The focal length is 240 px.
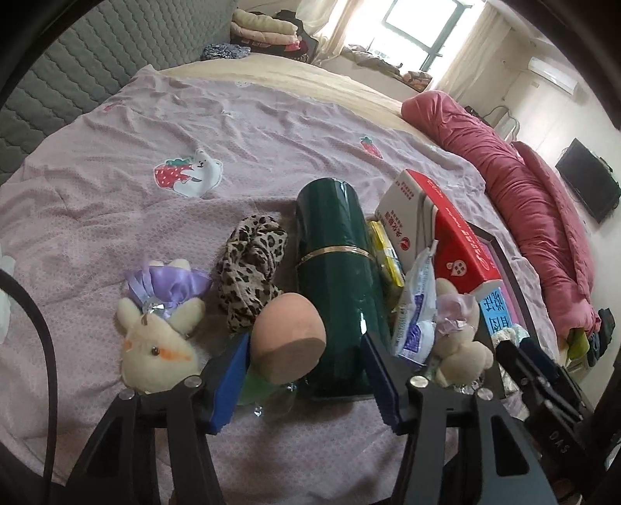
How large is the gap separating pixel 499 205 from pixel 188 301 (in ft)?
3.502

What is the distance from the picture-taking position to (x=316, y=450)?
0.132 metres

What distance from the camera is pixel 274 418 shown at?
141 millimetres

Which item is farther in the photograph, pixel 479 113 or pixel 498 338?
pixel 479 113

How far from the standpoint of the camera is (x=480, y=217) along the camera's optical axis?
0.490 metres

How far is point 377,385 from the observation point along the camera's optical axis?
3.43 inches

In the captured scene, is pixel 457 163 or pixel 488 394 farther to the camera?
pixel 457 163

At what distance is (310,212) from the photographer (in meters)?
0.202

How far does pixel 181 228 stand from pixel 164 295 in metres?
0.072

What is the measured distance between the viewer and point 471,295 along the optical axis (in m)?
0.188

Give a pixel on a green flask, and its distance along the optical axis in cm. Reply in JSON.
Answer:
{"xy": [338, 279], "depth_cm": 15.6}

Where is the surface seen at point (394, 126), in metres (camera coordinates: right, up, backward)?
(0.335, 0.553, -0.746)

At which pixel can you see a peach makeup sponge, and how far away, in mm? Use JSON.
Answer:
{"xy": [288, 339], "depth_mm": 103}

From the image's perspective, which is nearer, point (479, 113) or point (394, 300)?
point (394, 300)

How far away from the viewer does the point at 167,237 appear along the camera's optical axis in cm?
17.5

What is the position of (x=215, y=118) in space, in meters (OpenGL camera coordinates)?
(-0.164, 0.271, -0.337)

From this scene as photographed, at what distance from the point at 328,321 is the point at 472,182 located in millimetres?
815

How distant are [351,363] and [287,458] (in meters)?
0.084

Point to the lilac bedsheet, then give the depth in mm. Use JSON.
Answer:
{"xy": [116, 232], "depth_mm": 158}

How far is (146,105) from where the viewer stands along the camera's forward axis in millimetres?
294
